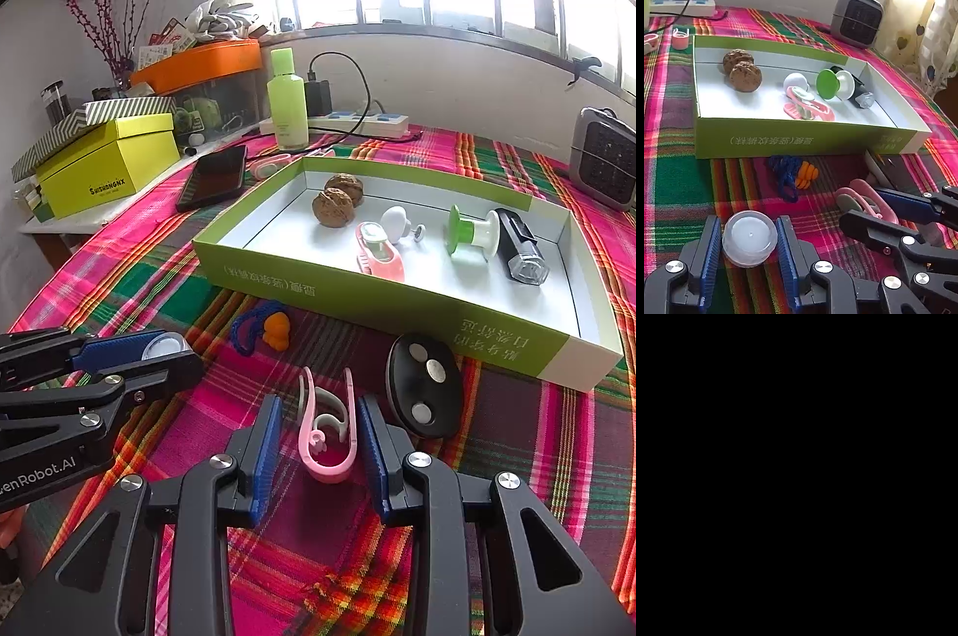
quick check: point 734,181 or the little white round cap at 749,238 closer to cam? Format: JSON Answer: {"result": "little white round cap at 749,238"}
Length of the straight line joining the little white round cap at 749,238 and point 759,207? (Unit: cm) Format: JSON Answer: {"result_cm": 3.5}
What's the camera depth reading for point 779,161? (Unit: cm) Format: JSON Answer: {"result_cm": 15.5}
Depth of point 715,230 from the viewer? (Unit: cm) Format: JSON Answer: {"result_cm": 9.9}
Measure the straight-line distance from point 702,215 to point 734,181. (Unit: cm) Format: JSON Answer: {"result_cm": 3.3}
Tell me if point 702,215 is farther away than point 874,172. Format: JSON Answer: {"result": false}
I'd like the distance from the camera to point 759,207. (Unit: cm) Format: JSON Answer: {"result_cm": 14.0}
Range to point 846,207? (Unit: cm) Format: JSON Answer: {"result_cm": 15.7}
